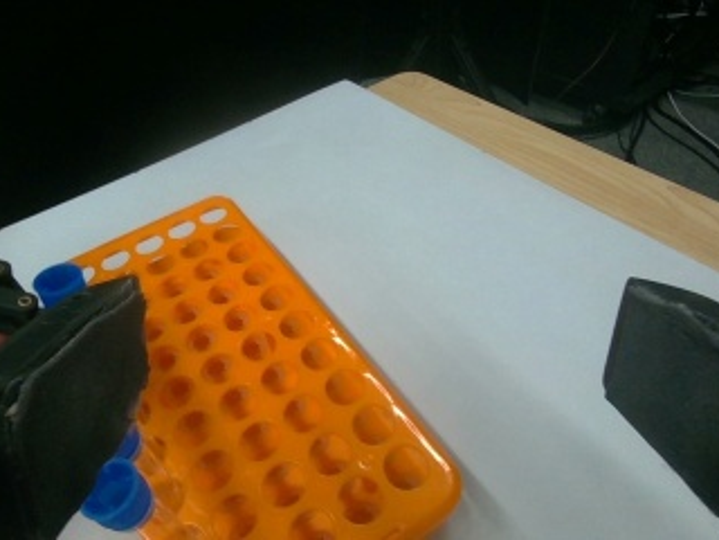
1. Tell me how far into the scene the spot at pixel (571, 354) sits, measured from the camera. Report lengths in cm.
about 28.8 centimetres
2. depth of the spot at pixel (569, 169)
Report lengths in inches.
about 17.4 inches
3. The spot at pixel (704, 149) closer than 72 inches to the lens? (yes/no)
yes
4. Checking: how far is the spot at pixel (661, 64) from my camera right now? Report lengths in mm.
about 1552 millimetres
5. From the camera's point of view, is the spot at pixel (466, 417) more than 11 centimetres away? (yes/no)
yes
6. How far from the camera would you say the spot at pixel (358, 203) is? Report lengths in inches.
about 15.6 inches
